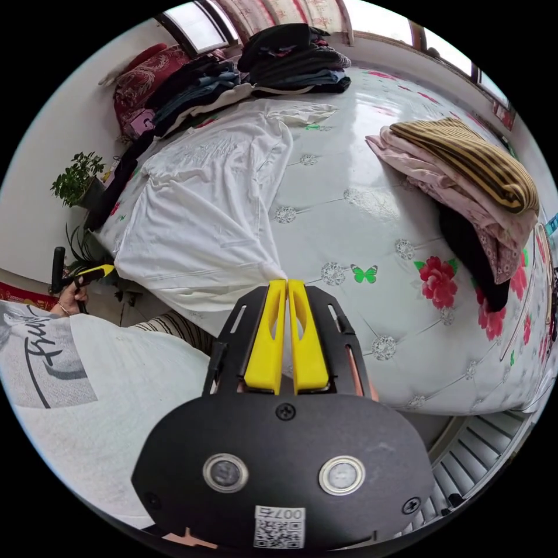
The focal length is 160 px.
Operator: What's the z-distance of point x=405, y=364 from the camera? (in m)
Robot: About 0.160 meters from the camera.
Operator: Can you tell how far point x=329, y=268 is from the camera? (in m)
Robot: I'd say 0.214 meters.
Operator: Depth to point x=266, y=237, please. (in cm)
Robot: Close to 24.2 centimeters.
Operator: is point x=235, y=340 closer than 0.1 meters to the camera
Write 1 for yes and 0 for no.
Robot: 1
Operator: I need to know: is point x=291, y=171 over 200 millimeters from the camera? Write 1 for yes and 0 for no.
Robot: 1
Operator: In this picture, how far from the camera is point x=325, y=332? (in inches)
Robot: Its depth is about 3.0 inches.
